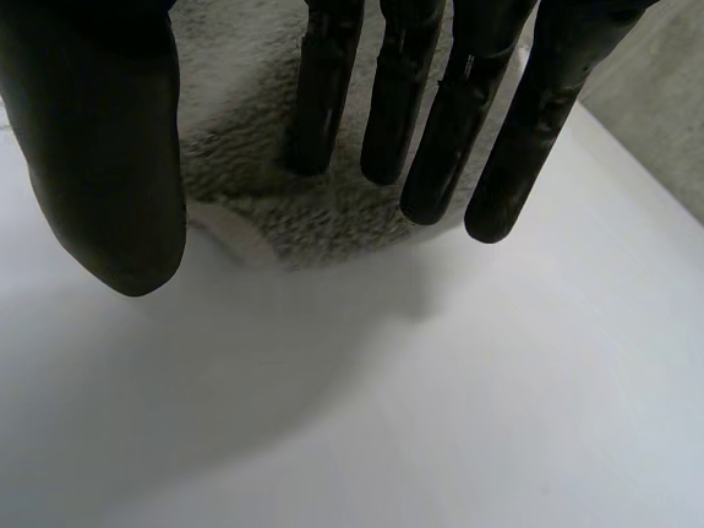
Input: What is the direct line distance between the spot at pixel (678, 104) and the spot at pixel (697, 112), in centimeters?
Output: About 1.9cm.
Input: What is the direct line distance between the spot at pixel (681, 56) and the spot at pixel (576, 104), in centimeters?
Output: About 10.6cm.
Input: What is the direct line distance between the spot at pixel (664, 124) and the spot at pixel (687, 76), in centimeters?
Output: About 5.0cm.
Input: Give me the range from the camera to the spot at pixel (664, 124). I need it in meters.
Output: Close to 0.536m.
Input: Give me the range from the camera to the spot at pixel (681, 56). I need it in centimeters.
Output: I'd estimate 51.4cm.
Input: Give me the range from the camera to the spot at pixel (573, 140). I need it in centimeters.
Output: Somewhere near 48.3cm.
